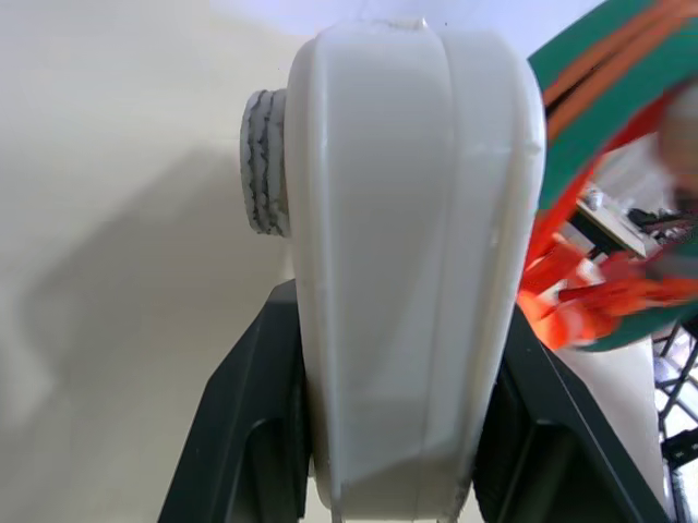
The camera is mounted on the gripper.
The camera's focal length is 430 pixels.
distance from camera to the white box at x=402, y=251: 5.6 cm
depth reading for the surface at x=435, y=427: 6.2 cm
distance camera to the surface at x=435, y=271: 5.7 cm
3D dist the surface at x=435, y=427 to the surface at x=275, y=343: 2.7 cm
the surface at x=389, y=281 camera distance: 5.7 cm
measured depth of the surface at x=275, y=343: 6.6 cm
